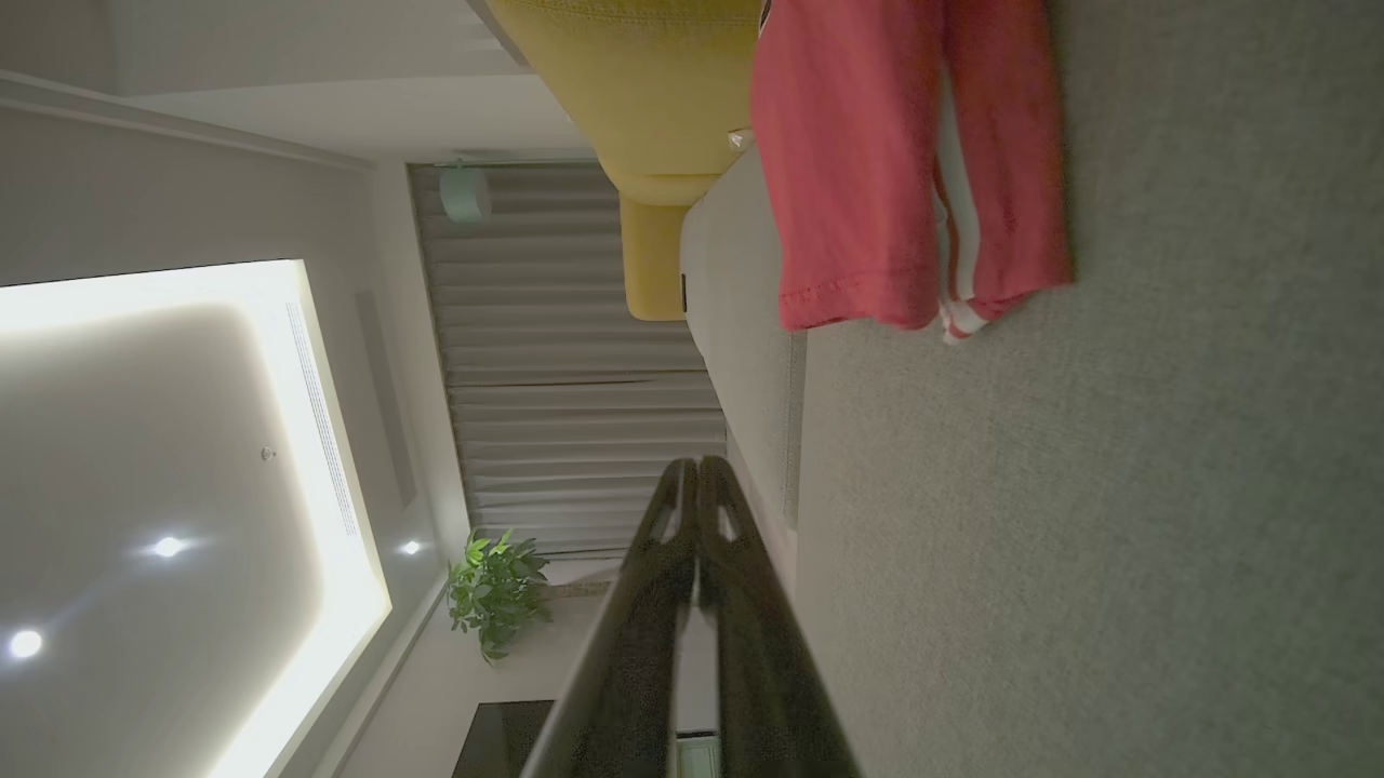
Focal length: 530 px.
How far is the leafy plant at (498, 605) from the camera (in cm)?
355.8
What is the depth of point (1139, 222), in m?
0.12
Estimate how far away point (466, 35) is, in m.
1.56
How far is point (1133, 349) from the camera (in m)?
0.13
